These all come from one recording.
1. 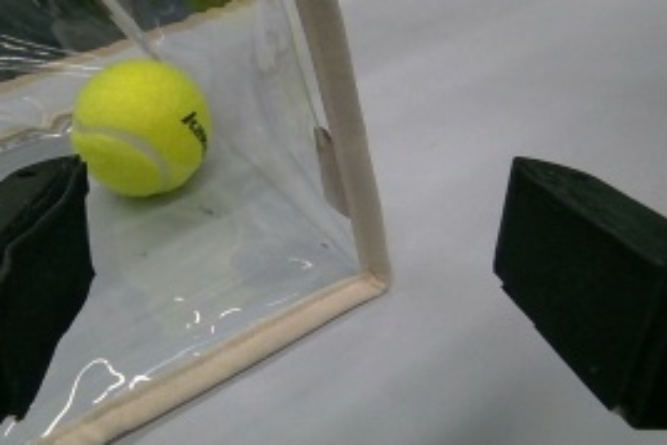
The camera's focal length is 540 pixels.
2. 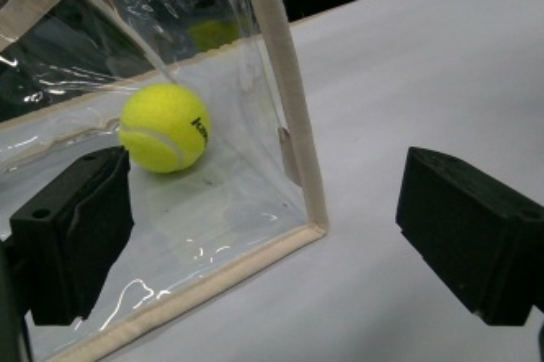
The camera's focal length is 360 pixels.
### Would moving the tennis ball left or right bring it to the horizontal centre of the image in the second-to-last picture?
Right

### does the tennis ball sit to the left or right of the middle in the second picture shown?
Left

